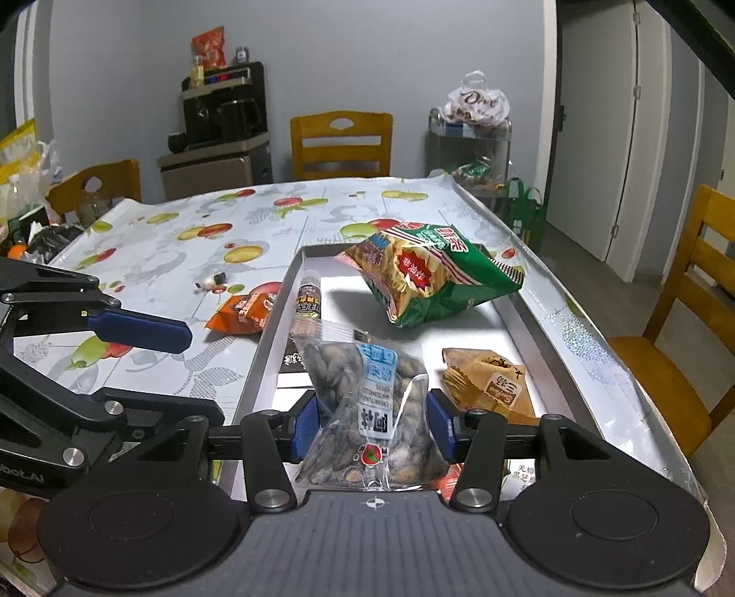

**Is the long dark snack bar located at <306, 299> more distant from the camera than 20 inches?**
nope

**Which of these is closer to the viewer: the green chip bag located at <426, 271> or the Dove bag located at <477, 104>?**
green chip bag

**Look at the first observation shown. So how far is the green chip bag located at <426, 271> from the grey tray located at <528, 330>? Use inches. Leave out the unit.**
3.5

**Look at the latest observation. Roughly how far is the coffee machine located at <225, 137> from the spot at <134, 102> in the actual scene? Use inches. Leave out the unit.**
26.9

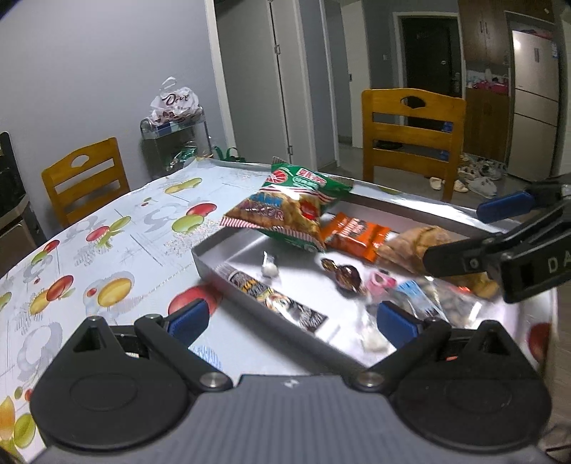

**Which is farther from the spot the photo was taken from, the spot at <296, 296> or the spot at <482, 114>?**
spot at <482, 114>

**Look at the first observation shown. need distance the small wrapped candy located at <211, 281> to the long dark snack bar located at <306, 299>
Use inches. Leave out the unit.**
5.6

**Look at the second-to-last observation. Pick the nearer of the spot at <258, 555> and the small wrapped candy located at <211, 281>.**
spot at <258, 555>

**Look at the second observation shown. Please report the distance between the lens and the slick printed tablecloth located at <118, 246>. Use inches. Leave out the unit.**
14.3

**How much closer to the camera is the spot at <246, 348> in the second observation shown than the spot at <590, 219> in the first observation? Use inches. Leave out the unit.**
75.2

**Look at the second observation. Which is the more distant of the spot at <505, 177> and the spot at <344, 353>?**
spot at <505, 177>

